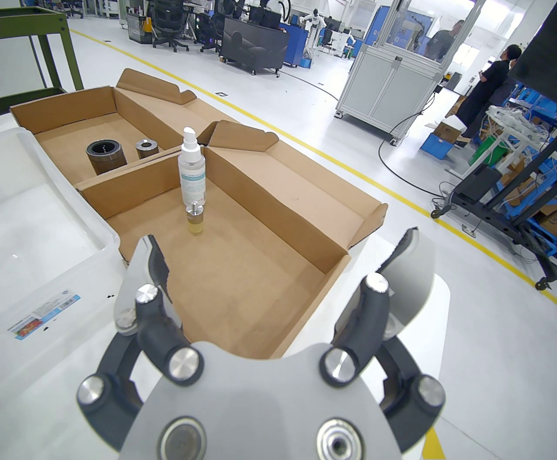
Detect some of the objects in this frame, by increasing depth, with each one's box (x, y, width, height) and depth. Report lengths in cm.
- small metal ring: [159, 417, 48, 43], 4.4 cm
- white spray bottle: [178, 127, 28, 79], 30.8 cm
- small glass bottle: [186, 201, 18, 35], 31.6 cm
- dark metal cylinder: [86, 139, 41, 36], 32.1 cm
- open cardboard box: [78, 121, 309, 237], 36.7 cm
- dark metal cylinder: [136, 139, 23, 20], 38.2 cm
- open cardboard box: [11, 69, 223, 117], 44.9 cm
- blue plastic crate: [420, 133, 33, 26], 264.7 cm
- black office chair: [151, 0, 38, 52], 317.1 cm
- black office chair: [200, 0, 45, 53], 331.2 cm
- black office chair: [195, 13, 25, 39], 371.9 cm
- blue plastic crate: [299, 58, 13, 10], 484.4 cm
- black office chair: [322, 28, 11, 26], 627.8 cm

